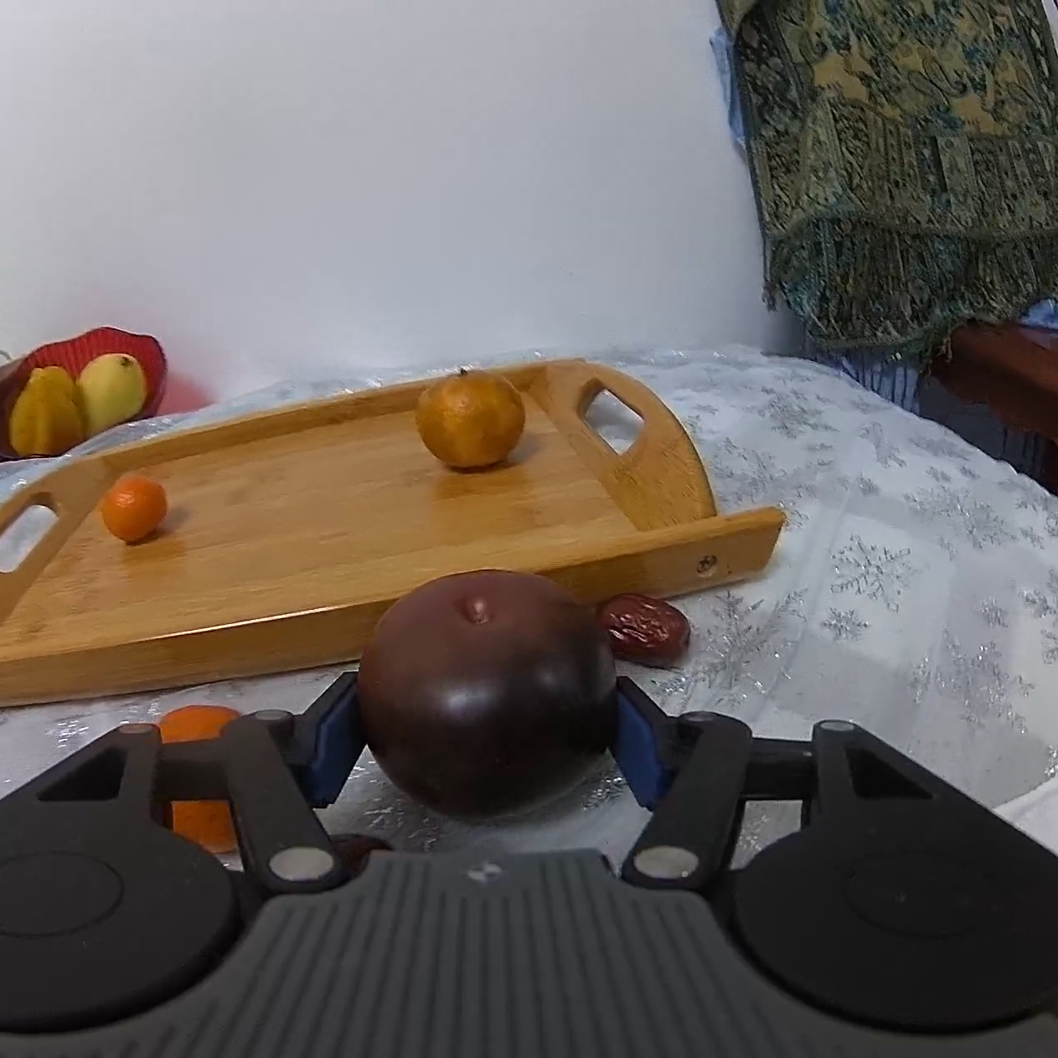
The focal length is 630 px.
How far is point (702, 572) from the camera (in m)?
0.208
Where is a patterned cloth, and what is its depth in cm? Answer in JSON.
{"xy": [910, 134], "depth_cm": 49.2}
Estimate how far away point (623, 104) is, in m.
0.580
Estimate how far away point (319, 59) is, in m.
0.530
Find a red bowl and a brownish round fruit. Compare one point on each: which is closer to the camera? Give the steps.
Red bowl: pixel (73, 353), depth ≈ 60.7 cm
Brownish round fruit: pixel (468, 417), depth ≈ 29.0 cm
Compare the depths: 29.0 < 60.7
Closer to the camera: brownish round fruit
